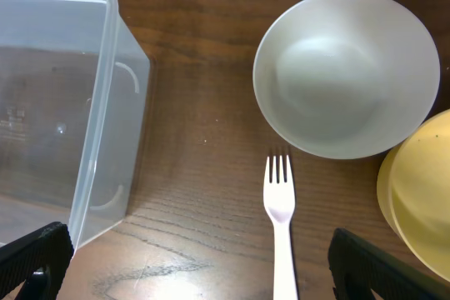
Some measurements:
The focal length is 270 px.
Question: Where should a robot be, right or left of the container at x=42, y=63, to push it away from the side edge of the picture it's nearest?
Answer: Left

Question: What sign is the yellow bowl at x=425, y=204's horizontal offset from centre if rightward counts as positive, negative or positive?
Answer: Positive

